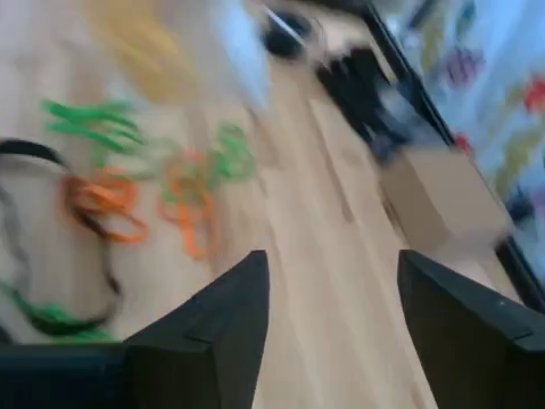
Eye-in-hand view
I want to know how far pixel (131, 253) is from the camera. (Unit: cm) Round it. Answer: The camera is 27 cm from pixel (131, 253).
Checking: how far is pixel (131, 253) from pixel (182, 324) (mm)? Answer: I get 228 mm.
